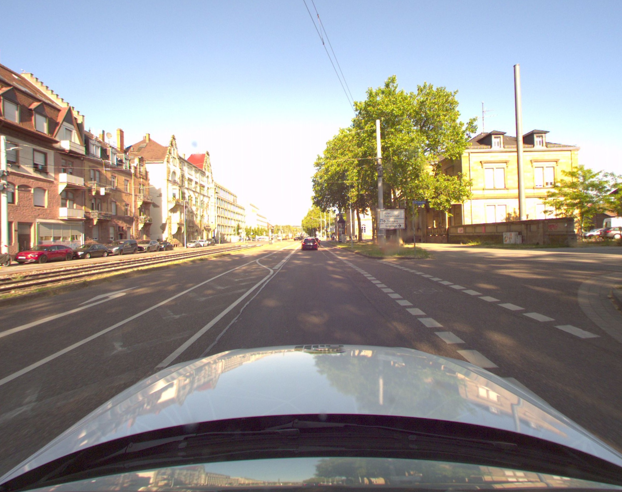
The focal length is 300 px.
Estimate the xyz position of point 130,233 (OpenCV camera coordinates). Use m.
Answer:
(-26.63, -1.87, 45.10)

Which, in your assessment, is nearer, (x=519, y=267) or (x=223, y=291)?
(x=223, y=291)

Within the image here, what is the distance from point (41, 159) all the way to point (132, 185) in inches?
598

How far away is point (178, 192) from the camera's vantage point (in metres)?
58.7

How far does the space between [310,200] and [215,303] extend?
41696 millimetres

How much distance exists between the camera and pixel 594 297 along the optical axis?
5871 millimetres

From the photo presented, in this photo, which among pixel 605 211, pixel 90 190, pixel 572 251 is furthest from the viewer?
pixel 90 190

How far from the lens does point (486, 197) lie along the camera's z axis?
30540mm

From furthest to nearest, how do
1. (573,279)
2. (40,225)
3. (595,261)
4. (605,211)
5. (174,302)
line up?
(40,225) → (605,211) → (595,261) → (573,279) → (174,302)

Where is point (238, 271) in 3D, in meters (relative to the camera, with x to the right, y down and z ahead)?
(-3.01, 1.04, 12.78)

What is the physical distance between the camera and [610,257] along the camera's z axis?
425 inches

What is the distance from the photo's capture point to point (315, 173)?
4833 cm

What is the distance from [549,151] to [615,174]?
1051 cm

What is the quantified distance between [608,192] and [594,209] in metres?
1.42

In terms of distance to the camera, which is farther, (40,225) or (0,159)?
(40,225)

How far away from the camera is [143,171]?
48208mm

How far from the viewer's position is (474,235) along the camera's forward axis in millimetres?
26259

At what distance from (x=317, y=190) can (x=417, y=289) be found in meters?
38.3

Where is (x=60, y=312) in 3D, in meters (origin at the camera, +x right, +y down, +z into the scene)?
(-5.06, 1.31, 6.28)

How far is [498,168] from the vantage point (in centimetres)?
3078

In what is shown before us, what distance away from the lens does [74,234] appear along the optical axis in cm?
3418

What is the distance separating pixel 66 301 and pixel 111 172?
40.9 m

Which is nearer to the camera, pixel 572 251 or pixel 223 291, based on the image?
pixel 223 291
